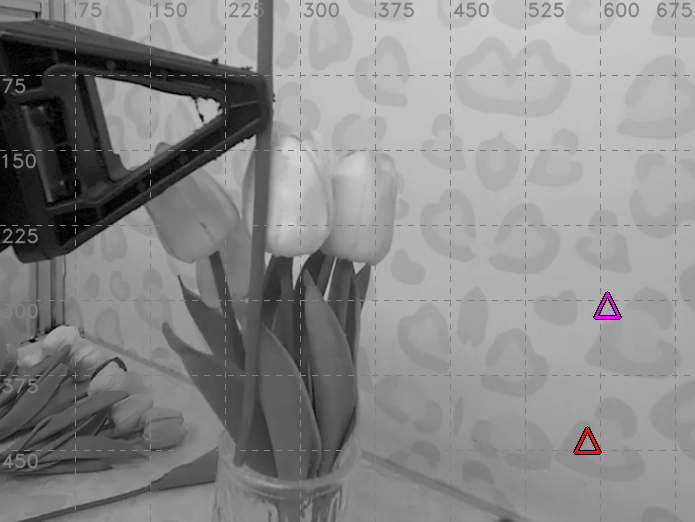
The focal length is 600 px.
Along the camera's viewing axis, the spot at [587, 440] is 559 millimeters out.
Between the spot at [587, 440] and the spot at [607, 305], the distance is 118 millimeters.
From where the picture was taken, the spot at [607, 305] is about 529 millimeters away.
